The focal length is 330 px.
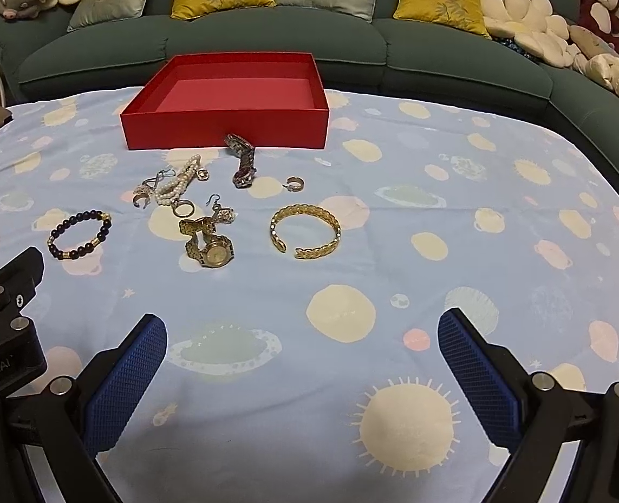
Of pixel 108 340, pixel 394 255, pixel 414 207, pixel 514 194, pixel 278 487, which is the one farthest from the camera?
pixel 514 194

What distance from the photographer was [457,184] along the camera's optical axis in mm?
344

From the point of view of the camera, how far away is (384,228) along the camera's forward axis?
0.290 m

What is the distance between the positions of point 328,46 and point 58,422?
1047 millimetres

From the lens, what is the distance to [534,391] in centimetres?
6.3

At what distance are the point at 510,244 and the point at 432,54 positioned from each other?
2.858 feet

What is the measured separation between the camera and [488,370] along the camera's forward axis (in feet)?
0.252

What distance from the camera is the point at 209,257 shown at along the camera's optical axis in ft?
0.820

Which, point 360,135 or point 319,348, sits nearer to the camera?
point 319,348

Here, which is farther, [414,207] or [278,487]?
[414,207]

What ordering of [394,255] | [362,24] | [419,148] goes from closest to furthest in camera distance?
[394,255], [419,148], [362,24]

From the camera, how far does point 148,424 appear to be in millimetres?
164

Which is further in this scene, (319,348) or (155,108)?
(155,108)

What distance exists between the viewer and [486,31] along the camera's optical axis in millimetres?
1021

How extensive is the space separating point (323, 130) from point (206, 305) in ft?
0.750

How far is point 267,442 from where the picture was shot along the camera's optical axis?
16.8cm

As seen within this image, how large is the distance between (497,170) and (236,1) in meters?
1.182

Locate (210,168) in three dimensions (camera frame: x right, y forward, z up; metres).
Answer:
(-0.104, 0.332, 0.086)

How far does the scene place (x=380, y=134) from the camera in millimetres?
405

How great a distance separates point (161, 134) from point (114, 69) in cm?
83.8

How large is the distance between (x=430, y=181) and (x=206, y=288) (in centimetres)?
25.6

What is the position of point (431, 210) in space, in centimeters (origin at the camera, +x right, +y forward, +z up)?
(12.0, 31.1, 3.8)

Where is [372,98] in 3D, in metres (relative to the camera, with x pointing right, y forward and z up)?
(0.102, 0.484, 0.240)
